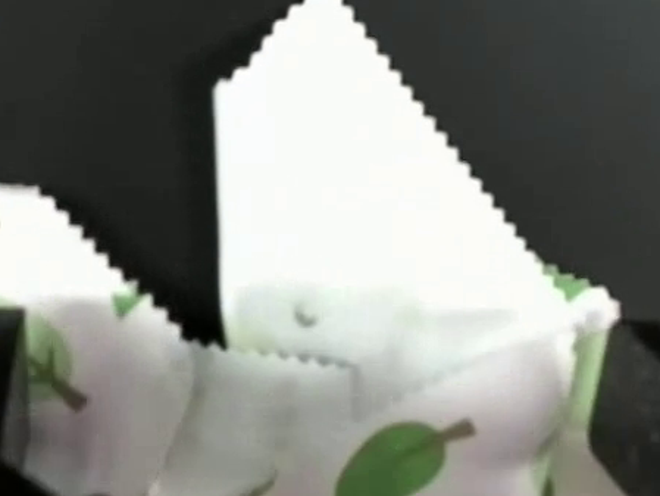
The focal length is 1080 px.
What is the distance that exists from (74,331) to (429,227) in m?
0.063

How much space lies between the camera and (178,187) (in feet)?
0.593

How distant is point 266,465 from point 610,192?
0.248 ft

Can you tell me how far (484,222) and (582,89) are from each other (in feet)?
0.089

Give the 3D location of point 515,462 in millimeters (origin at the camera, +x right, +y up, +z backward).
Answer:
(30, -36, -193)

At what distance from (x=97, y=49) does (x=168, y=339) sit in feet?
0.160

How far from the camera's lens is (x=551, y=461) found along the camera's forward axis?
0.195 meters

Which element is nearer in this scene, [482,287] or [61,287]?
[61,287]

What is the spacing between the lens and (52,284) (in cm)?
17.0

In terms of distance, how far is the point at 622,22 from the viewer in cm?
18.8

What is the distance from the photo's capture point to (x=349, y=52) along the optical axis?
177 millimetres

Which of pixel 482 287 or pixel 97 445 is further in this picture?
pixel 482 287

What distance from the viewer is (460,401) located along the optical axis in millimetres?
192

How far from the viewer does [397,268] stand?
19.0cm

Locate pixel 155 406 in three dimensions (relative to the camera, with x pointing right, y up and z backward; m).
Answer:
(-0.029, -0.026, -0.176)

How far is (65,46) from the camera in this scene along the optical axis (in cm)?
16.8

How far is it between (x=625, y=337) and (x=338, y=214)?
0.158 ft

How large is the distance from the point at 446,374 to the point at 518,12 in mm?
61

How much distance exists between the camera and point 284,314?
0.615 ft

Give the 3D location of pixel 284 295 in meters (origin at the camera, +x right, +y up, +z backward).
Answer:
(-0.008, -0.008, -0.187)
